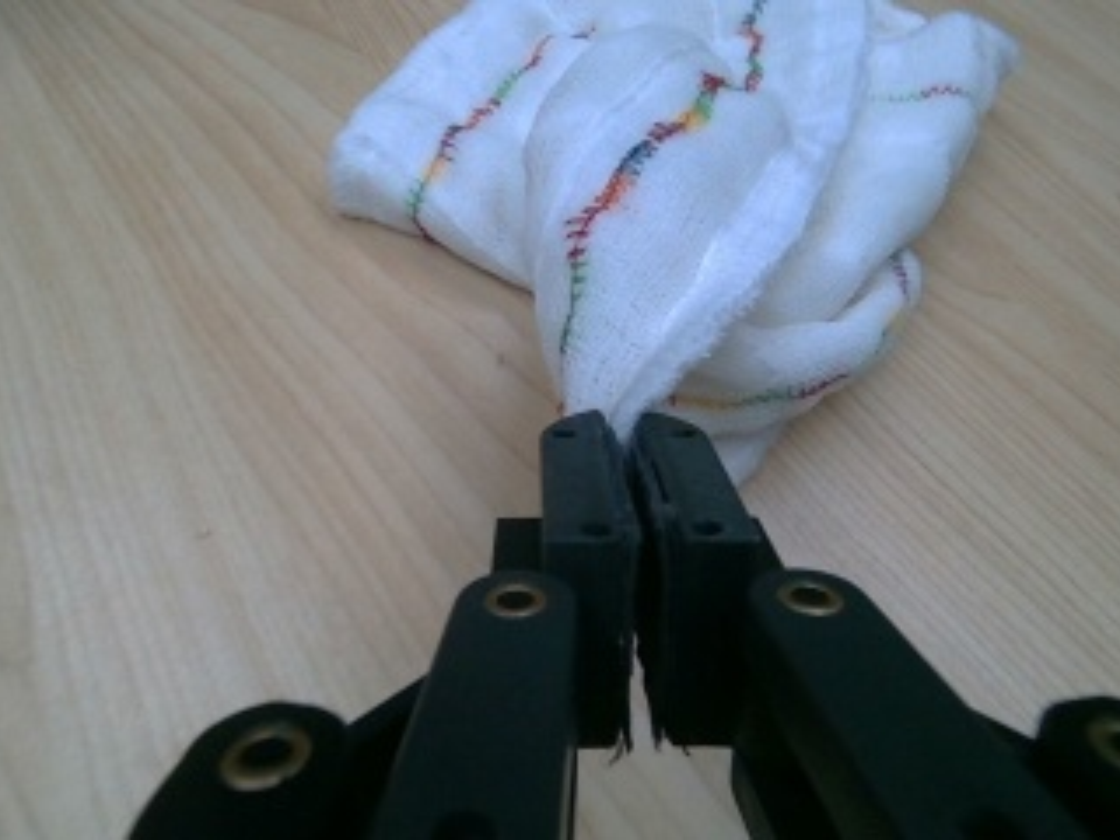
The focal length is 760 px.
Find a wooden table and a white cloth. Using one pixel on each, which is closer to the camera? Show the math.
Wooden table: at (78, 435), depth ≈ 16.5 cm
White cloth: at (691, 194), depth ≈ 13.3 cm
Comparison: 13.3 < 16.5
Answer: white cloth
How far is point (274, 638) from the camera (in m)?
0.146
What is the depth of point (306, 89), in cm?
22.4
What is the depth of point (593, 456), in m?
0.094
